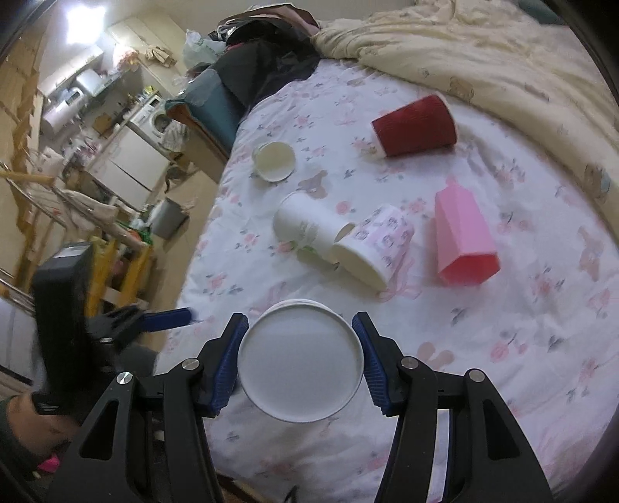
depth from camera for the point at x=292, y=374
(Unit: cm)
9.2 cm
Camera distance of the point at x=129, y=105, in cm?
190.3 cm
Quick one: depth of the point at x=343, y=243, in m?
0.225 m
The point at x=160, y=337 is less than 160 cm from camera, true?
yes
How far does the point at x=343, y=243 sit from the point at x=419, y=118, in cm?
22.6 cm
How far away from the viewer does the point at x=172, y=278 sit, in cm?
131.5 cm
